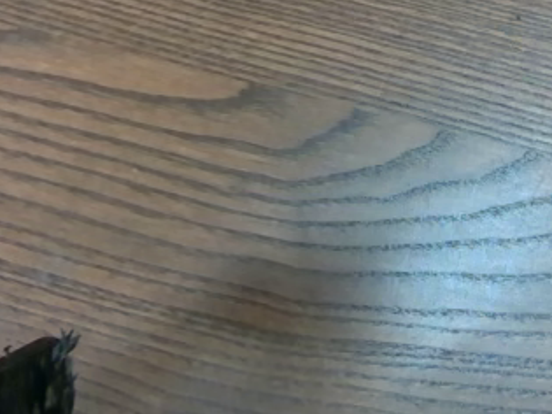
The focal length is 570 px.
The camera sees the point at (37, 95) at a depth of 21 centimeters.
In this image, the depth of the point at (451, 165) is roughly 19 centimeters.
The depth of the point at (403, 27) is 20 centimeters.
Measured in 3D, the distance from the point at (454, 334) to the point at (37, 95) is 17 centimeters.
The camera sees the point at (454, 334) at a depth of 18 centimeters.
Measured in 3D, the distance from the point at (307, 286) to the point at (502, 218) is 7 centimeters.
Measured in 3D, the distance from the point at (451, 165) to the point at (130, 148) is 11 centimeters.
